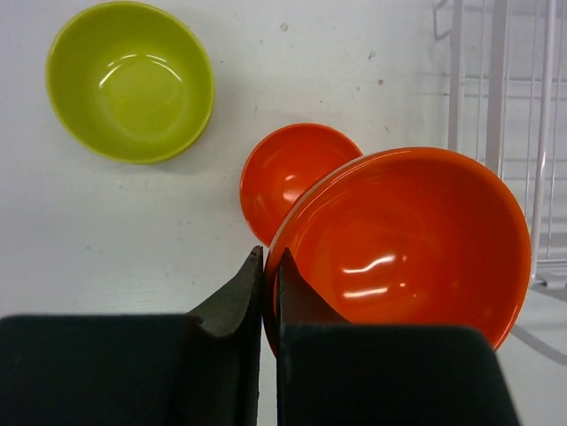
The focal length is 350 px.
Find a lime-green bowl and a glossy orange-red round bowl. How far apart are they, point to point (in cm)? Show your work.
Lime-green bowl: at (130, 80), depth ≈ 28.5 cm
Glossy orange-red round bowl: at (410, 235), depth ≈ 17.3 cm
Difference in the image plane ≈ 22.8 cm
Depth difference = 28.5 − 17.3 = 11.2 cm
Total distance = √(difference in the image plane² + depth difference²) = √(22.8² + 11.2²) = 25.4 cm
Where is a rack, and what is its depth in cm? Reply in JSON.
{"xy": [502, 64], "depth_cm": 24.7}
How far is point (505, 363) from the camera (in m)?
0.031
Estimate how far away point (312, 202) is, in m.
0.129
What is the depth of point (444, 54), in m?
0.352
